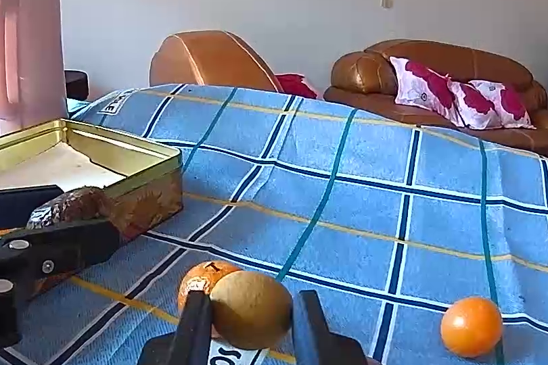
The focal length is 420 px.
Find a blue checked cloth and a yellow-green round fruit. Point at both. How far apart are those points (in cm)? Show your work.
Blue checked cloth: at (413, 217), depth ≈ 35.9 cm
Yellow-green round fruit: at (252, 310), depth ≈ 12.0 cm
Difference across the image ≈ 15.0 cm
Depth difference = 35.9 - 12.0 = 23.9 cm
Total distance = √(difference across the image² + depth difference²) = √(15.0² + 23.9²) = 28.2 cm
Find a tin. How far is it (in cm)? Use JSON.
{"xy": [135, 153], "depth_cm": 39.7}
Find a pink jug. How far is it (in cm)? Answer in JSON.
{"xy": [20, 55], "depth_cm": 43.6}
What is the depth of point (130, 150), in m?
0.40
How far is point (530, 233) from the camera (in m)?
0.33
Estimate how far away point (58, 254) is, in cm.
14.1
